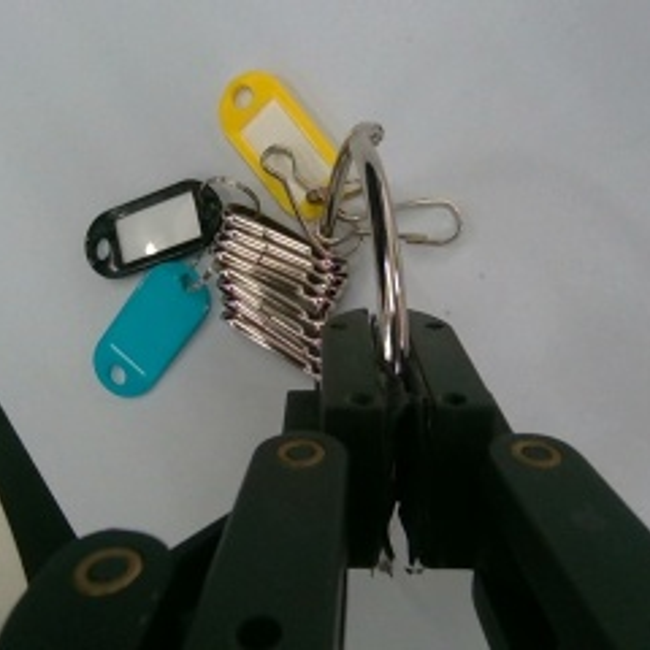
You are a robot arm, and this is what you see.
Suppose the frame gets spun around a half turn. Would the yellow tag seen at x=264, y=115 then be to the right or left of the teal tag seen at x=163, y=312?
Answer: left
Which direction, right or left, should a viewer glance to move from the teal tag seen at x=163, y=312 over to the yellow tag seen at x=264, y=115 in this picture?
Answer: right
In a NumPy image array indexed as img[row, col] with row 0 at the top, is the row index of the yellow tag seen at x=264, y=115 smaller than that of the teal tag seen at x=163, y=312?
Answer: yes
